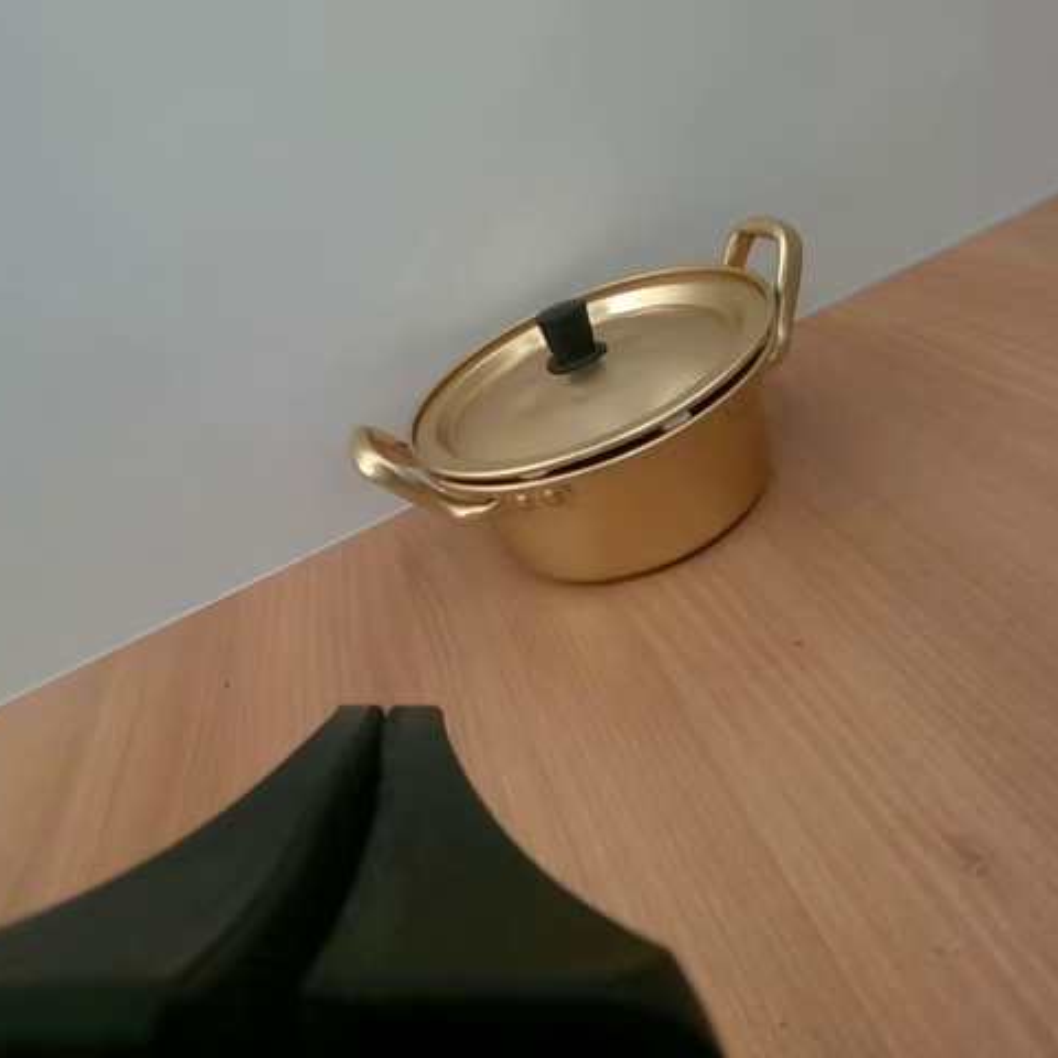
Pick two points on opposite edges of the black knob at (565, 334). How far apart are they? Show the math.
Physical size ≈ 2.8 cm
Edges: (553, 308), (581, 367)
Size in pixels = √((581 - 553)² + (367 - 308)²) = 65 px
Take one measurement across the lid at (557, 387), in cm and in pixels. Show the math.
Physical size ≈ 16.5 cm
Edges: (412, 442), (775, 305)
Size in pixels = √((775 - 412)² + (442 - 305)²) = 388 px
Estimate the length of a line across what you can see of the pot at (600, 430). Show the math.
Physical size ≈ 11.9 cm
Edges: (557, 305), (671, 560)
Size in pixels = √((671 - 557)² + (560 - 305)²) = 279 px
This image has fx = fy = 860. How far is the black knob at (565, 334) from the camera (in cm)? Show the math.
Depth = focal length × physical size / size in pixels = 860 × 2.8 / 65 = 37.0 cm
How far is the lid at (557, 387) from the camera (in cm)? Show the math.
Depth = focal length × physical size / size in pixels = 860 × 16.5 / 388 = 36.6 cm
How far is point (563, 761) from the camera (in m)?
0.30
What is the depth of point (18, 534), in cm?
47.8
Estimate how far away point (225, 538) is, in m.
0.50
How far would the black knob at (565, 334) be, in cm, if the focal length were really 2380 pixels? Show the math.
Depth = focal length × physical size / size in pixels = 2380 × 2.8 / 65 = 102.5 cm
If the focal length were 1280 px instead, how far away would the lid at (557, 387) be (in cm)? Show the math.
Depth = focal length × physical size / size in pixels = 1280 × 16.5 / 388 = 54.4 cm
